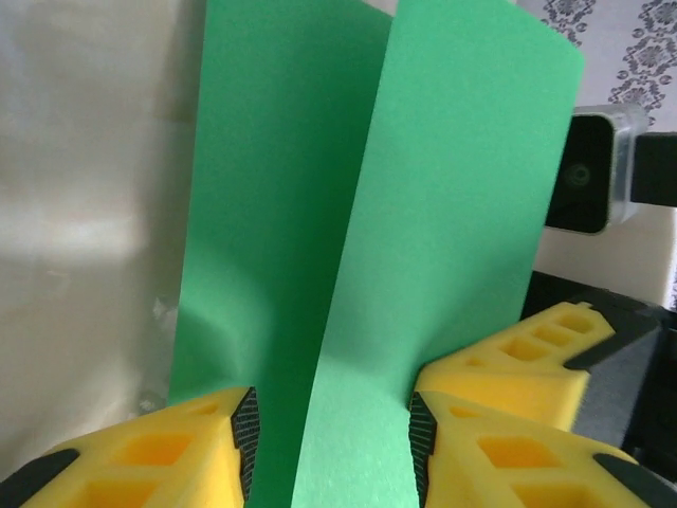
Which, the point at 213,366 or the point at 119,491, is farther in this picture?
the point at 213,366

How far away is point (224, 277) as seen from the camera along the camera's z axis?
0.312 ft

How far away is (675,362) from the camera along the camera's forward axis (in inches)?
5.29

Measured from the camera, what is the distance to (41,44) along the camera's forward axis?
0.197 ft

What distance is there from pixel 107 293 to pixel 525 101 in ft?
0.34

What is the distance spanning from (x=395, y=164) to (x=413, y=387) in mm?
58

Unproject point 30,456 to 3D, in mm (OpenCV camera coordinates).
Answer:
(-58, 38, 79)

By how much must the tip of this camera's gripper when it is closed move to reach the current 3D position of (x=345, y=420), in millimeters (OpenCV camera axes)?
(3, 5, 7)

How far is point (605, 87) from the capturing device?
0.64 meters

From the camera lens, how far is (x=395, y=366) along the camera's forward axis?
0.339ft

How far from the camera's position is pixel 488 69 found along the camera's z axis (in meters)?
0.09

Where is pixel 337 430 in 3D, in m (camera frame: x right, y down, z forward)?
(0.002, 0.042, 0.101)

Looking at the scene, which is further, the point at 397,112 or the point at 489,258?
the point at 489,258

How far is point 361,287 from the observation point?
0.306ft

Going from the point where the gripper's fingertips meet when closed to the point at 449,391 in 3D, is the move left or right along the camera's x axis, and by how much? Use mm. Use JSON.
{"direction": "right", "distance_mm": 28}

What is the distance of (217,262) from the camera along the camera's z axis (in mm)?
94

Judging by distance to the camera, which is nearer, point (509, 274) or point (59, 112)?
point (59, 112)

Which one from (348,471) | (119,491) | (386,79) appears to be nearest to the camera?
(119,491)

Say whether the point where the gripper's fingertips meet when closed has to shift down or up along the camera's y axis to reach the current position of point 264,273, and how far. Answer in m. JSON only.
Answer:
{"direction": "up", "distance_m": 0.031}

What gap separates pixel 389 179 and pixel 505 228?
4.0 cm

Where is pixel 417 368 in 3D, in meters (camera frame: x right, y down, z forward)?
(0.022, 0.029, 0.107)

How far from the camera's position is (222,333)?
0.321 ft

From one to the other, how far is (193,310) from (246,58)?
0.185 feet

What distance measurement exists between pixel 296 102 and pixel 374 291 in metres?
0.04

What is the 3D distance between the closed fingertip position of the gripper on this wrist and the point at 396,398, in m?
0.02

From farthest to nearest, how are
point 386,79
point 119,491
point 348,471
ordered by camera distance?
1. point 348,471
2. point 386,79
3. point 119,491

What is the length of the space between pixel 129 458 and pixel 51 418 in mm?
25
